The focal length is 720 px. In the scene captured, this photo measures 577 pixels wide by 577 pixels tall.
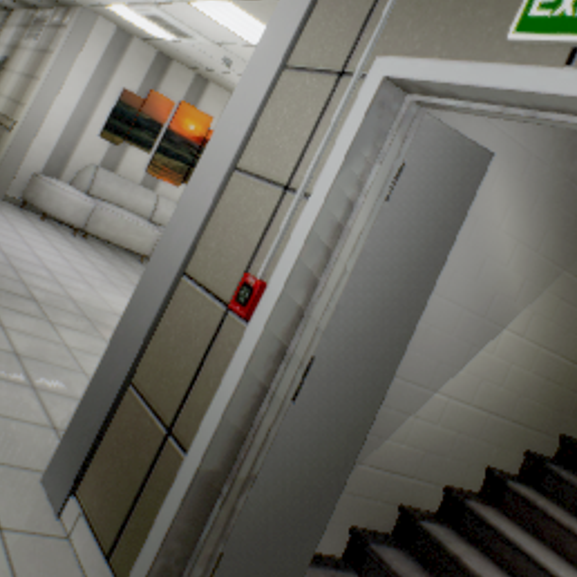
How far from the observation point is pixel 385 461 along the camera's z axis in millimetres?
4243

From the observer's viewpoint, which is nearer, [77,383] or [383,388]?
[383,388]

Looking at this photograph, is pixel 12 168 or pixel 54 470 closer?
pixel 54 470

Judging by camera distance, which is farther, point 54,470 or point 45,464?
point 45,464

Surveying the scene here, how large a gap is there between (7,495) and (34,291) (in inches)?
146

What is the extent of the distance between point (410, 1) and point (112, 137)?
9.81 meters

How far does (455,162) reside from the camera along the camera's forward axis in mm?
2693

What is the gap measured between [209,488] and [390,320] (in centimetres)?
86

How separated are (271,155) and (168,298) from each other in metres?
0.76

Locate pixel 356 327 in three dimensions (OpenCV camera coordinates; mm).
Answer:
(250, 119, 2703)

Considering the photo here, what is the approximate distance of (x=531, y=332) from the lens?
15.1ft

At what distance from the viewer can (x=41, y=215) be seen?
37.7 ft

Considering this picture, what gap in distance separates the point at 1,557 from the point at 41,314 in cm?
347

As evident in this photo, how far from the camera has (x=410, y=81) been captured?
2.33 m

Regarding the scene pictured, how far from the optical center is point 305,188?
8.62 ft

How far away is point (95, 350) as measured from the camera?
575 cm

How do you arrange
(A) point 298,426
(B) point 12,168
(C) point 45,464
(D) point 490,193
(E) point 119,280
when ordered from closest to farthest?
(A) point 298,426 < (C) point 45,464 < (D) point 490,193 < (E) point 119,280 < (B) point 12,168

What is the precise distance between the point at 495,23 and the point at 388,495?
9.62 ft

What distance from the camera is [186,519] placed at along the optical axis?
2.57 meters

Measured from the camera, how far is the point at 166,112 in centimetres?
1194

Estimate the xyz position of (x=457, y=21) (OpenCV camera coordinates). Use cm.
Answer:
(57, -90, 228)

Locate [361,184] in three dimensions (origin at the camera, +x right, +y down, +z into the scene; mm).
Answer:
(259, -383, 2518)

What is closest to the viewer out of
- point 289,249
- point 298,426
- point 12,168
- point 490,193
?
point 289,249
